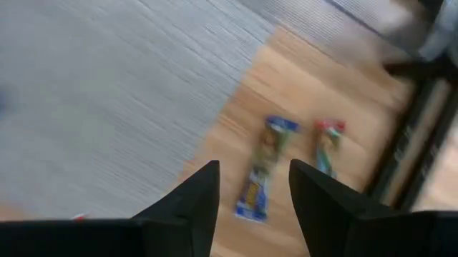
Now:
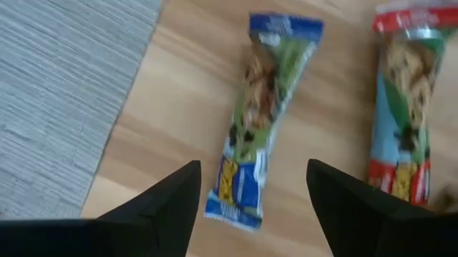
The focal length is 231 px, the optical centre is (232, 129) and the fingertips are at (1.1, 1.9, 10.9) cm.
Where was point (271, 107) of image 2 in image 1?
[275, 159]
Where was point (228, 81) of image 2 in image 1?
[252, 143]
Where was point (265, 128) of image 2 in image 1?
[272, 168]
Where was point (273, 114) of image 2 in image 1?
[276, 162]
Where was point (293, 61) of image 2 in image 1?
[285, 138]
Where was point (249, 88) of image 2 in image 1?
[266, 148]
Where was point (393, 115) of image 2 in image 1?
[323, 163]
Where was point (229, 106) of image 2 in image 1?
[252, 155]
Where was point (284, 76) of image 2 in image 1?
[281, 145]
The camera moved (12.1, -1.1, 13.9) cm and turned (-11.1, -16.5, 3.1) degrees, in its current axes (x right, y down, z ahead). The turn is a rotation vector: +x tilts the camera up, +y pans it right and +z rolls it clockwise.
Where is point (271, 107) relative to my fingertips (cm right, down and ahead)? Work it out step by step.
Same point in image 1: (275, 159)
Lens distortion: small
Without the rotation = (275, 159) rotated by (11.1, 16.5, -3.1) degrees = (350, 110)
Parallax in x = 350 - 271 = 79 px
Pixels from centre = 350 - 232 = 118 px
Depth = (focal length * move right - pixels from centre * move ahead) / parallax = (231 * 12.1 - 118 * 13.9) / 79 = (2795.1 - 1640.2) / 79 = 1154.9 / 79 = 14.6 cm
Right of the camera = (x - centre x) * depth / focal length = (271 - 232) * 14.6 / 231 = 2.5 cm
Down from the camera = (y - centre y) * depth / focal length = (107 - 129) * 14.6 / 231 = -1.4 cm
From the fingertips = (right, down, depth) - fingertips = (2.5, -1.4, 14.6) - (1.1, 1.9, 10.9) = (1.4, -3.3, 3.7) cm
Between the fingers? no
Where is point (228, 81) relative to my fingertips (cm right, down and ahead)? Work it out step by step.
Same point in image 1: (252, 143)
Lens distortion: small
Without the rotation = (252, 143) rotated by (11.1, 16.5, -3.1) degrees = (323, 94)
Parallax in x = 323 - 228 = 95 px
Pixels from centre = 323 - 232 = 91 px
Depth = (focal length * move right - pixels from centre * move ahead) / parallax = (231 * 12.1 - 91 * 13.9) / 95 = (2795.1 - 1264.9) / 95 = 1530.2 / 95 = 16.1 cm
Right of the camera = (x - centre x) * depth / focal length = (228 - 232) * 16.1 / 231 = -0.3 cm
Down from the camera = (y - centre y) * depth / focal length = (81 - 129) * 16.1 / 231 = -3.3 cm
From the fingertips = (right, down, depth) - fingertips = (-0.3, -3.3, 16.1) - (1.1, 1.9, 10.9) = (-1.4, -5.2, 5.2) cm
Between the fingers? no
